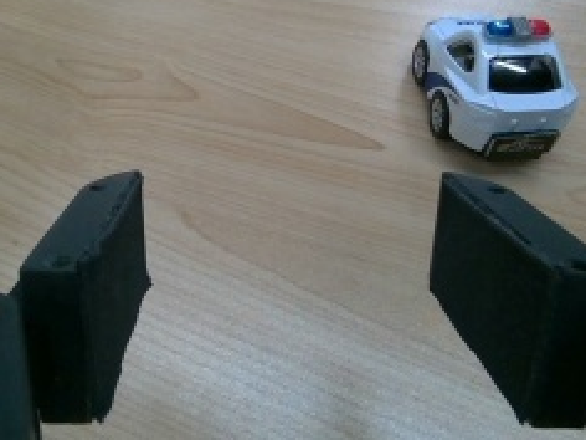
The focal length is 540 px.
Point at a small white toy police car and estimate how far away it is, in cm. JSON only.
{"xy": [490, 75], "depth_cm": 17.1}
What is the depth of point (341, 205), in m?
0.179
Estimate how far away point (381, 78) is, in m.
0.212
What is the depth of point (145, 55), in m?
0.220
